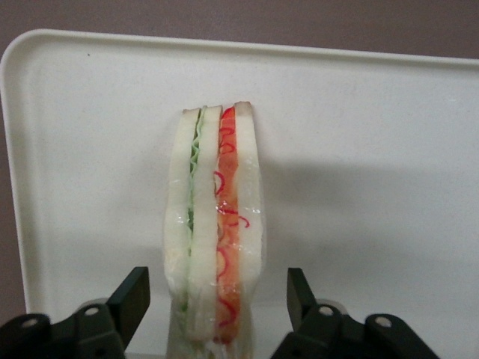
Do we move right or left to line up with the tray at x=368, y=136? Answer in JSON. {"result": "right"}
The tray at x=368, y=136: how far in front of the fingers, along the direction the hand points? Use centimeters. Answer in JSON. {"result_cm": 4.8}
